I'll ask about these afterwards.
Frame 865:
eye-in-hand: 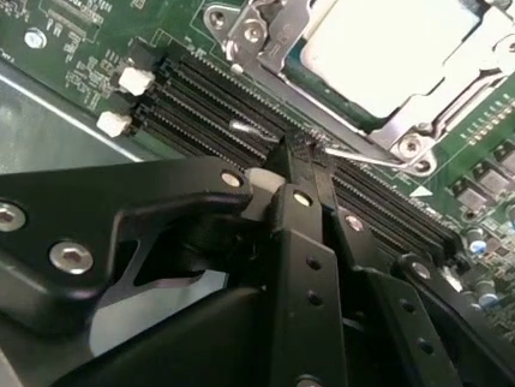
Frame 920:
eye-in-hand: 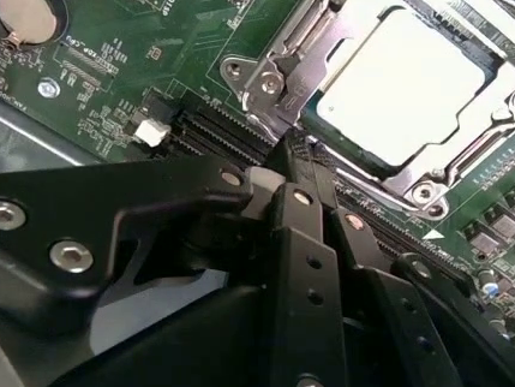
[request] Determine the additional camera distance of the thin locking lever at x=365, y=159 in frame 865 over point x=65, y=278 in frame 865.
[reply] about 11.6 cm
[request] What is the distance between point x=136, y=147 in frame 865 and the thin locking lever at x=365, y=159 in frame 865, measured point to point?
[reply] about 9.1 cm
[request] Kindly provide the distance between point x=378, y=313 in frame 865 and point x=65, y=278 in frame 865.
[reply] about 5.6 cm
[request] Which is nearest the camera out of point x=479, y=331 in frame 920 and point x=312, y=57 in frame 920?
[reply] point x=479, y=331 in frame 920
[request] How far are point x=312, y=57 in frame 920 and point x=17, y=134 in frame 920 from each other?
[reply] about 11.2 cm
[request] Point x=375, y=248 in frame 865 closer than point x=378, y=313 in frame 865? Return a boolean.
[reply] false
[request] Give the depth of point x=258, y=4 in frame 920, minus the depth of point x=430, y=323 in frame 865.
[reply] 6.0 cm
